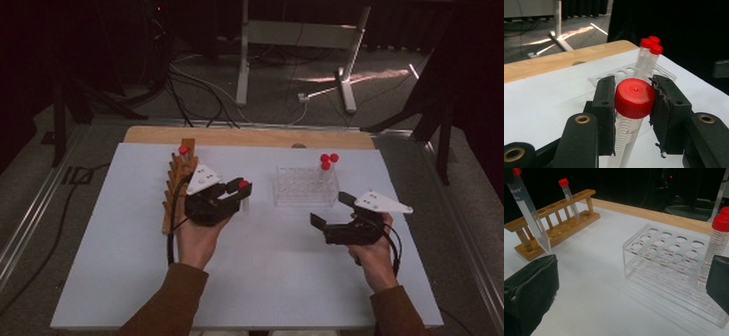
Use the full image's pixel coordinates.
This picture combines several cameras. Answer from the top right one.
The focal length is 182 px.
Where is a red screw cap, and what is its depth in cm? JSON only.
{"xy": [631, 110], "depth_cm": 8.3}
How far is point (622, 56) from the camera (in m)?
0.525
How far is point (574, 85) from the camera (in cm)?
38.9
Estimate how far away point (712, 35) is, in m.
0.929
